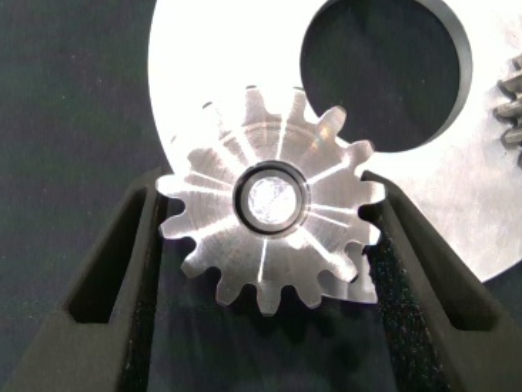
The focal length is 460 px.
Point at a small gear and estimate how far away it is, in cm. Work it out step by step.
Pixel: (271, 188)
Edges: (217, 290), (335, 107)
Apparent size = sqrt((335 - 217)^2 + (290 - 107)^2) = 218 px
Actual size ≈ 4.8 cm
Distance = focal length * actual size / apparent size = 460 * 4.8 / 218 = 10.1 cm
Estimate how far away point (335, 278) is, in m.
0.11
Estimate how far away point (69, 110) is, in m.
0.14
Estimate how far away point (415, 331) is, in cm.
8.4
